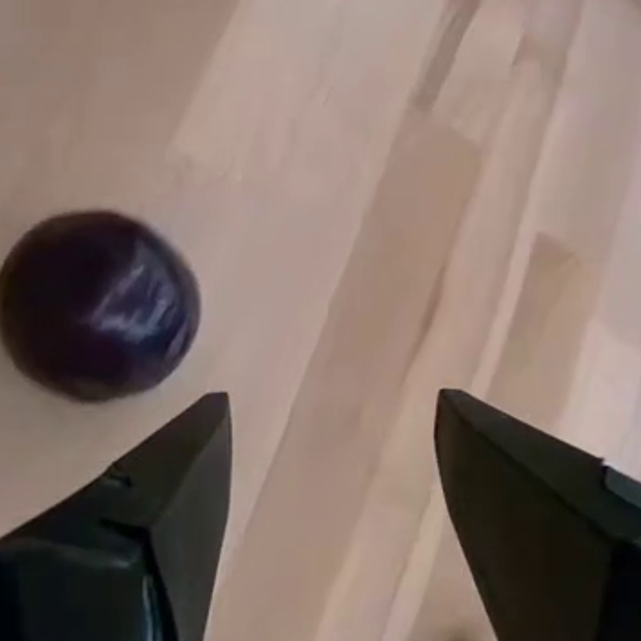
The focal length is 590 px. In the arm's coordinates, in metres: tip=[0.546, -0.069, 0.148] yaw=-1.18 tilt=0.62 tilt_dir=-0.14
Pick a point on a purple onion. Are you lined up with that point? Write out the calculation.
Purple onion: at (94, 305)
Going straight down, the gripper lands at: (178, 426)
Gap right in the image ~ -0.039 m
Gap up in the image ~ 0.038 m
Image right, in the arm's axes = (cos(yaw), sin(yaw)) = (cos(-1.18), sin(-1.18)) = (0.381, -0.925)
Image up, in the arm's axes = (-sin(yaw), cos(yaw)) = (0.925, 0.381)
Move = gap right * image right + gap up * image up = -0.039 * (0.381, -0.925) + 0.038 * (0.925, 0.381) = (0.020, 0.051) m
Target = tip + move = (0.546, -0.069) + (0.020, 0.051) = (0.566, -0.018) m
Distance to move = sqrt(0.020**2 + 0.051**2) = 0.055 m
Lined up (within 0.02 m)? 0.055 >= 0.02, so no
